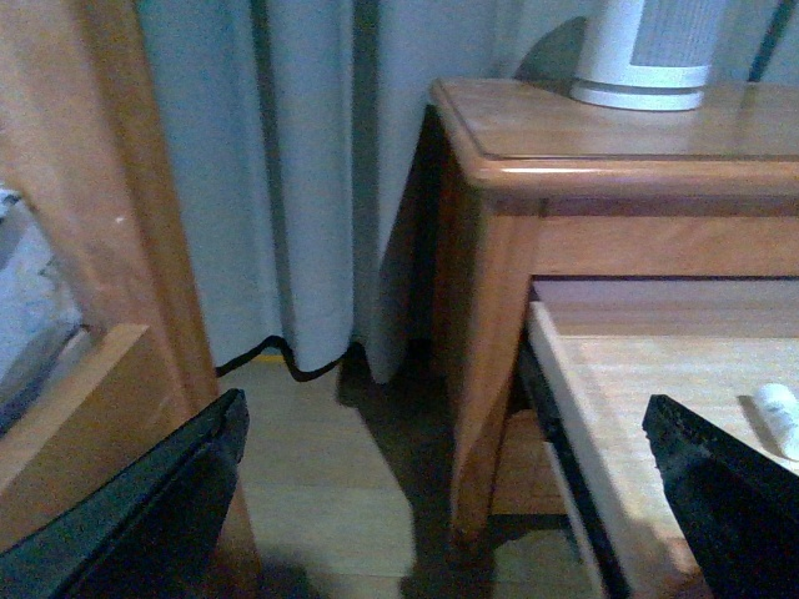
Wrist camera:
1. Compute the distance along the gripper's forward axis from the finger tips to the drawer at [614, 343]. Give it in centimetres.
21.2 cm
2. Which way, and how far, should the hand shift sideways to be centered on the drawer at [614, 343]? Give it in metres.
right 0.144 m
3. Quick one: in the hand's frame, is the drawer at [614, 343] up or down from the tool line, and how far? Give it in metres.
down 0.128 m
